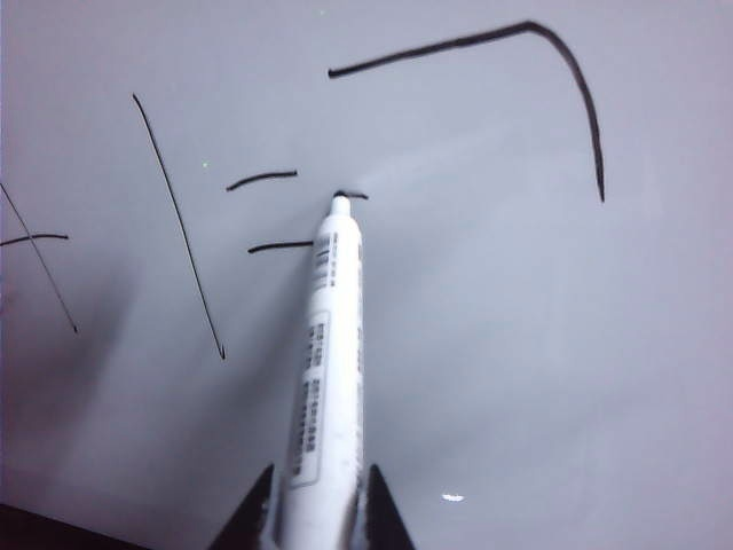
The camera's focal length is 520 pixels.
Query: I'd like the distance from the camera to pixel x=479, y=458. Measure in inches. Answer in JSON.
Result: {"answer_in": 9.3}
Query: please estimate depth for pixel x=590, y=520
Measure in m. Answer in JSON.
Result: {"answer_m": 0.232}
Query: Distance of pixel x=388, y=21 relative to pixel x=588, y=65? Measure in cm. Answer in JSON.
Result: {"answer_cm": 5.6}
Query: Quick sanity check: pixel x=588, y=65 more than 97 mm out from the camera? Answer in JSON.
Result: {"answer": true}
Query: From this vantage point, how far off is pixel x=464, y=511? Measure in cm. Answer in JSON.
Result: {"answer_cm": 26.1}
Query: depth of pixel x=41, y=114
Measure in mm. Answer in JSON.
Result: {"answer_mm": 213}
